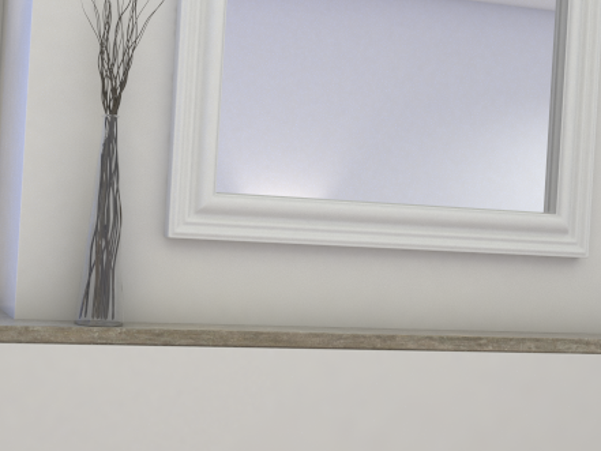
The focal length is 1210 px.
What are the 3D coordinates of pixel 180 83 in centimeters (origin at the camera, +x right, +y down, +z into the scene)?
(-20, -24, 204)

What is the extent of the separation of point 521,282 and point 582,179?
232 millimetres

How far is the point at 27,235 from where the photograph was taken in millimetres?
1988

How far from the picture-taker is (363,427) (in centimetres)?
211

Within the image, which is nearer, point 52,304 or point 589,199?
point 52,304

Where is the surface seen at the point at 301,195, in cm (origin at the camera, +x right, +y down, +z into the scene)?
(0, -5, 216)

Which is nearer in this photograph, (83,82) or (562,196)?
(83,82)

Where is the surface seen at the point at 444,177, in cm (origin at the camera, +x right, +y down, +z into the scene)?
(27, -9, 226)

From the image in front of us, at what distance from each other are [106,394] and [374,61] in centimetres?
77

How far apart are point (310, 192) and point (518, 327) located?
0.51m

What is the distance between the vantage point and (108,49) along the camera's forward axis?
6.65 ft

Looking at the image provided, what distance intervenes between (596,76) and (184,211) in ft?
2.82

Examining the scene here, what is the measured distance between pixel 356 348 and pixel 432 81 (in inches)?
20.4

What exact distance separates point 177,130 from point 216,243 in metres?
0.21

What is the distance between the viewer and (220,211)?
6.81 ft

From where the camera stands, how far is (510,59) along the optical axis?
230cm

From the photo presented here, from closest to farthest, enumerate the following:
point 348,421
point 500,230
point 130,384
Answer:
1. point 130,384
2. point 348,421
3. point 500,230

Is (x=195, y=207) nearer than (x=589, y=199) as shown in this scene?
Yes

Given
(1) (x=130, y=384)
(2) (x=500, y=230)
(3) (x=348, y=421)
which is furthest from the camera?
(2) (x=500, y=230)

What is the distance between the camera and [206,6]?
6.76 ft

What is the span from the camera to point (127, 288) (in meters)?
2.05

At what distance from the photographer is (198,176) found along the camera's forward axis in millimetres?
2063

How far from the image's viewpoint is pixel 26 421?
6.23ft
